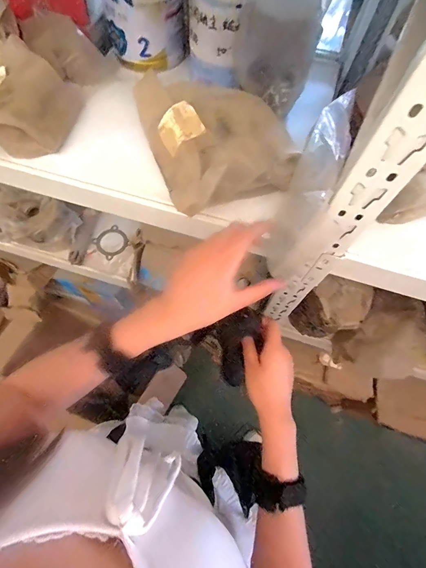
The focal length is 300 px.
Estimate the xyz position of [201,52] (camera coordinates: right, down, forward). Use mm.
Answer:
(-17, -344, 449)

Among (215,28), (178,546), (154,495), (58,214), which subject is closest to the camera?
(178,546)

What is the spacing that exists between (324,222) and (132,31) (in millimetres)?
418

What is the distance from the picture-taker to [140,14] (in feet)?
1.441

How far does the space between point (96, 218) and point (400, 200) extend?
68.5 centimetres

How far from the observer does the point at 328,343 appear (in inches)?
27.77

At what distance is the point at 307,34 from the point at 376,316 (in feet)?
1.680

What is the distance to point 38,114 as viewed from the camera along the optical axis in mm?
414

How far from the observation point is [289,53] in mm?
391

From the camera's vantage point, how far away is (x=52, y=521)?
0.580 feet

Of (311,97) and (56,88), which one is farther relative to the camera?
(311,97)

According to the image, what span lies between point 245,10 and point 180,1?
0.130 m

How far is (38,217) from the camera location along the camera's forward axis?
2.323 feet

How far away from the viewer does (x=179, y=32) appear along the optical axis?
0.480m

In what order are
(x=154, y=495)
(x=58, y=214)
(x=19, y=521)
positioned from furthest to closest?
(x=58, y=214) > (x=154, y=495) > (x=19, y=521)

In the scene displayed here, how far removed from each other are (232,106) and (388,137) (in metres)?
0.226

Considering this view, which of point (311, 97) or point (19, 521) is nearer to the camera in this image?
point (19, 521)

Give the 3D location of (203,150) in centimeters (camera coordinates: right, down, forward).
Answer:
(-1.1, -16.1, 36.6)

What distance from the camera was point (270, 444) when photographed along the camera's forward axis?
360mm

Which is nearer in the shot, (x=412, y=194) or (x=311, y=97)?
(x=412, y=194)

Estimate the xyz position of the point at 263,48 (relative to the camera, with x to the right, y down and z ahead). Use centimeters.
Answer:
(6.8, -31.6, 40.5)

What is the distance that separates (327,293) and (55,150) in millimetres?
521

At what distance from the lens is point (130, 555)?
0.594 ft
